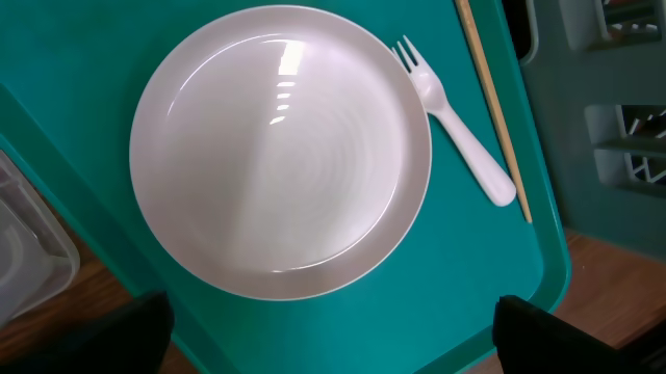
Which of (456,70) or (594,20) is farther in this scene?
(456,70)

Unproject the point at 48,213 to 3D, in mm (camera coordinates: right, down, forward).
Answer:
(-174, 16, 204)

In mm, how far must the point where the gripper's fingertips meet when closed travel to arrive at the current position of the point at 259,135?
148

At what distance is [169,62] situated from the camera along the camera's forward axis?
0.18 m

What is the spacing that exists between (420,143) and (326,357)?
0.19 metres

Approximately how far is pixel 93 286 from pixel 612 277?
45.9cm

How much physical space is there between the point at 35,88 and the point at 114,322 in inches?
7.39

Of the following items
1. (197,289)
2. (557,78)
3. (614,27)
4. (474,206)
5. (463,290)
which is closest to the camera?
(614,27)

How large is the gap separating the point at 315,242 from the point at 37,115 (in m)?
0.18

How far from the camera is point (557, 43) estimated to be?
203mm

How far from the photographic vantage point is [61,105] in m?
0.19

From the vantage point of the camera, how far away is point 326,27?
197mm

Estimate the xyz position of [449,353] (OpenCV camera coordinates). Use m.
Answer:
(0.106, 0.153, 0.310)

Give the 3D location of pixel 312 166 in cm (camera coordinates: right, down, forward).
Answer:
(-1.5, -1.5, 23.2)

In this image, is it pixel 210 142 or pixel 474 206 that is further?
pixel 474 206

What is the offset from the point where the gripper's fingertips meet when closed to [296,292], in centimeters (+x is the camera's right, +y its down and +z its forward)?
(-2.6, 4.0, 14.2)

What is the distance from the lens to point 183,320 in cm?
23.9

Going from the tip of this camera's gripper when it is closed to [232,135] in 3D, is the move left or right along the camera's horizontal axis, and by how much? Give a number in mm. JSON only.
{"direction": "left", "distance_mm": 63}

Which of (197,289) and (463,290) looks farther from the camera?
(463,290)

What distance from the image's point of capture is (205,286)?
9.52 inches

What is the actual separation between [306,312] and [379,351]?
80 millimetres

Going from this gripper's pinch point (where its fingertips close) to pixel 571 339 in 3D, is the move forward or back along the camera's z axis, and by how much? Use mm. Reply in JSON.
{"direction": "back", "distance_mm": 28}

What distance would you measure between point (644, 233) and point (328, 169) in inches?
8.44

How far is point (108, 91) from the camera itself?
0.645 ft

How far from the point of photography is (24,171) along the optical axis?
0.609 ft

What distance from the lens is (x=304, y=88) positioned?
0.22 m

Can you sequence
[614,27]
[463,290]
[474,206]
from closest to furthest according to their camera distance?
[614,27], [474,206], [463,290]
